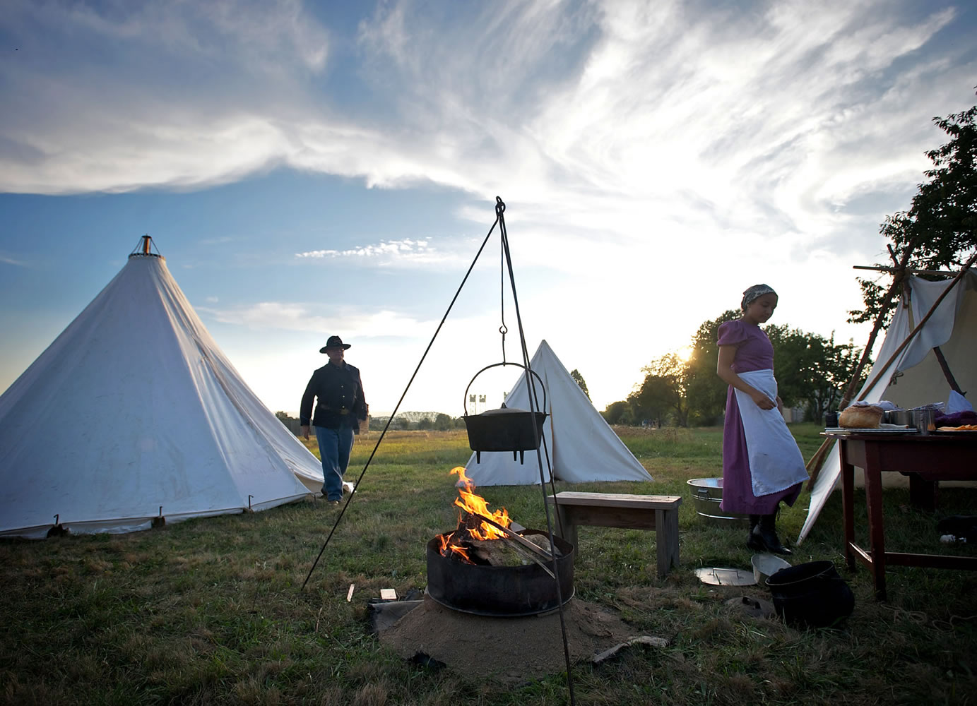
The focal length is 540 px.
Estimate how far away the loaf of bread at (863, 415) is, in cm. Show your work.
Edge pixels: (839, 416), (882, 416)
Real size: about 22.2 cm
Size in pixels = 882 - 839 = 43 px
Distance from the camera = focal length * real size / size in pixels = 540 * 22.2 / 43 = 278.8 cm
